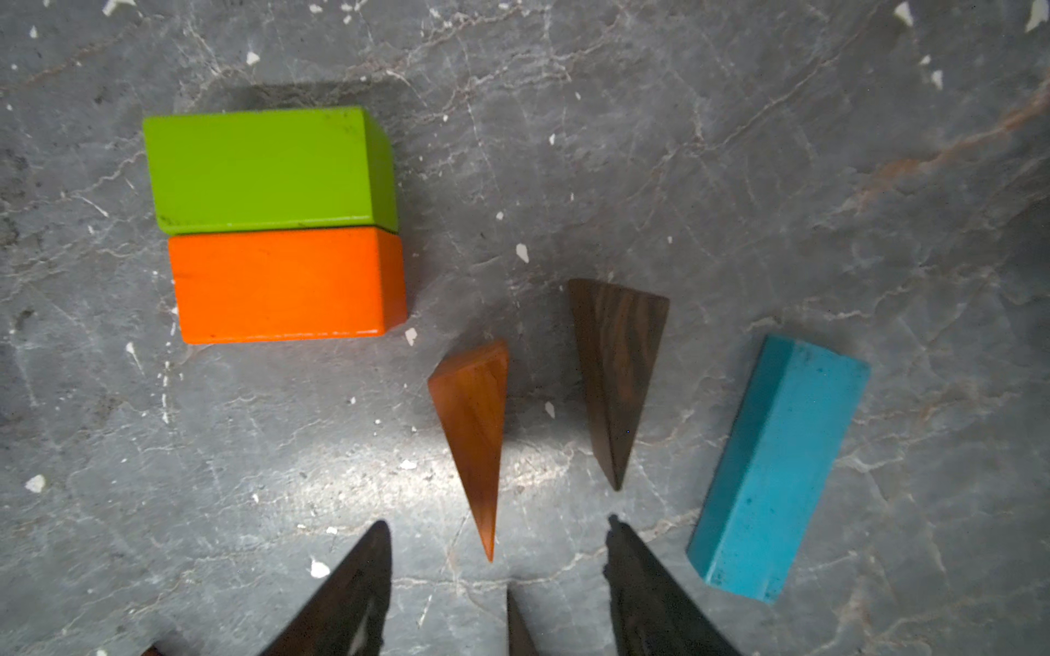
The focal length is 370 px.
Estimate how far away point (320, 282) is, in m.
0.11
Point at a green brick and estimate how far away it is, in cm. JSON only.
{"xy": [282, 169], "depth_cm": 10.3}
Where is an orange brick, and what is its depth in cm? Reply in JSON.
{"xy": [271, 285], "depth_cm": 10.6}
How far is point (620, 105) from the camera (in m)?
0.13
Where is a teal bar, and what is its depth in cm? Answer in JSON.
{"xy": [807, 384], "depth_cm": 12.8}
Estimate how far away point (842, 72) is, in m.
0.13
